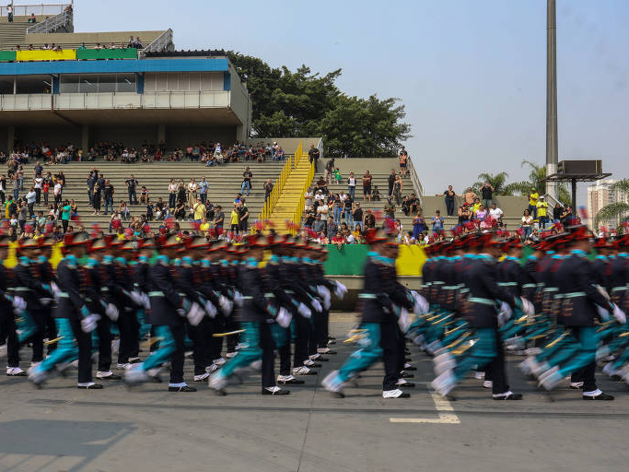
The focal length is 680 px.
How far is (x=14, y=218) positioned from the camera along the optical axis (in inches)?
1039

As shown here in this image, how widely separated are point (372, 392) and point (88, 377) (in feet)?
12.5

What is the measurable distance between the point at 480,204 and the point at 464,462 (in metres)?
20.6

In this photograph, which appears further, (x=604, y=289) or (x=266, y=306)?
(x=604, y=289)

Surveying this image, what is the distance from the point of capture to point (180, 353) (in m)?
8.95

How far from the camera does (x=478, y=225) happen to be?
20.1 m

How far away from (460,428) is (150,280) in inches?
177

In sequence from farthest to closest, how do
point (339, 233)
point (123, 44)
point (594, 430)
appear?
point (123, 44), point (339, 233), point (594, 430)

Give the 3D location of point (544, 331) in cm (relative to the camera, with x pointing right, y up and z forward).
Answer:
(348, -144, 1040)

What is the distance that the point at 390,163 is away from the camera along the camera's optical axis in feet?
113

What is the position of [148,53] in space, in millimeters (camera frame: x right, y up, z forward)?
(-9440, 10356, 38685)

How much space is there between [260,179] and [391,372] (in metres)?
24.5

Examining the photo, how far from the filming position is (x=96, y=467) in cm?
552

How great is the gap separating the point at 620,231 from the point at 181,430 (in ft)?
32.9

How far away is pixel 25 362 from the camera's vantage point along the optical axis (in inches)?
446

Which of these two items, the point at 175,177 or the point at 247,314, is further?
the point at 175,177

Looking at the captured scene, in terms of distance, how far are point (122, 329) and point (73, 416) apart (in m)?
3.21

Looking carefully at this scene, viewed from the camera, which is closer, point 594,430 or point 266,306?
point 594,430

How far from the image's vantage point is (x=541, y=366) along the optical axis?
27.8 feet

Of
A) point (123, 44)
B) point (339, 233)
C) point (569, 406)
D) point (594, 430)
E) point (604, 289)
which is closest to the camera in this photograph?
point (594, 430)

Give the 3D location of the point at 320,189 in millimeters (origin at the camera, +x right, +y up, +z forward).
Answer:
(213, 1819, 26713)

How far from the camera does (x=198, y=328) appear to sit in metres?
9.73

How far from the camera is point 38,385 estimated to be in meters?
9.05
